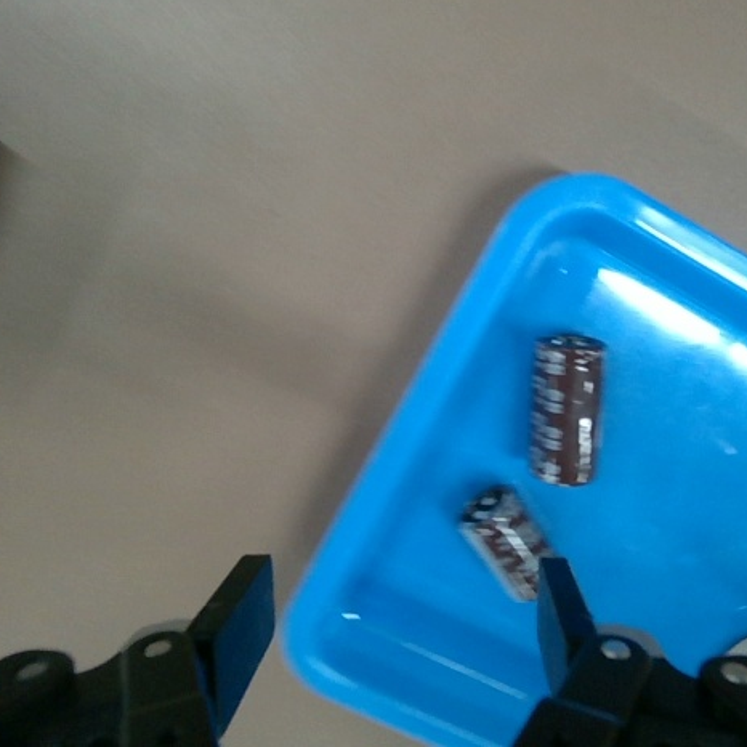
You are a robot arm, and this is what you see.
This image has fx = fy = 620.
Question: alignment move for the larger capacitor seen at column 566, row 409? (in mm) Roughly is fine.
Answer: In the plane at right angles to the fingers, the tool must move to align with the larger capacitor seen at column 566, row 409 by 62 mm to the right and 37 mm up.

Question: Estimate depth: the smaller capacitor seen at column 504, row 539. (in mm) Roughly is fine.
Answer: Looking through the camera, the smaller capacitor seen at column 504, row 539 is about 270 mm away.

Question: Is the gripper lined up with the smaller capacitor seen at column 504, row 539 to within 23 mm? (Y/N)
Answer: N

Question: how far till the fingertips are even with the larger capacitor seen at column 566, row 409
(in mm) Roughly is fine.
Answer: Looking down the gripper's axis, the fingertips are behind the larger capacitor seen at column 566, row 409 by 101 mm.

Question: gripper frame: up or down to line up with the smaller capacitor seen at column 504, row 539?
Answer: To aim directly at the smaller capacitor seen at column 504, row 539, the end effector must shift, in its own frame, down.

